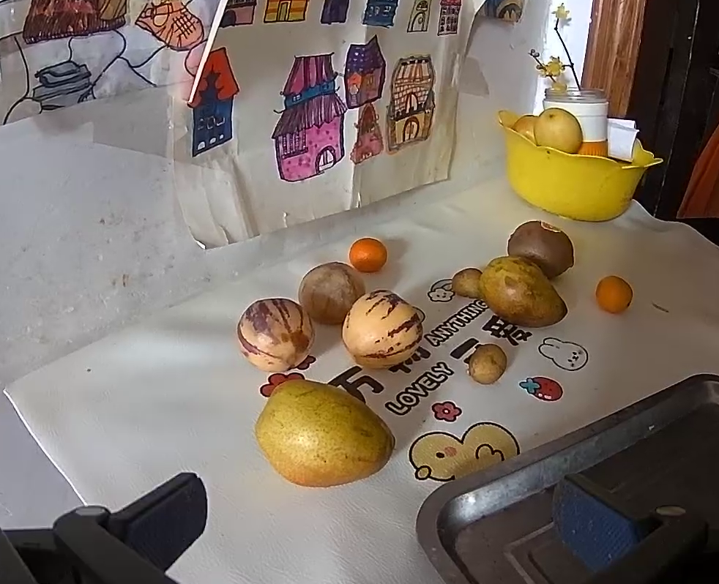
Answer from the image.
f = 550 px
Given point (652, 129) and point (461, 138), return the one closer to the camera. point (461, 138)
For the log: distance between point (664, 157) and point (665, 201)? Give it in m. 0.101
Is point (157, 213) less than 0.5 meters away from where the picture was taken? yep
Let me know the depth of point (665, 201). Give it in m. 0.927
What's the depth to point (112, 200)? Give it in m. 0.356
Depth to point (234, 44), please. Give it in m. 0.369
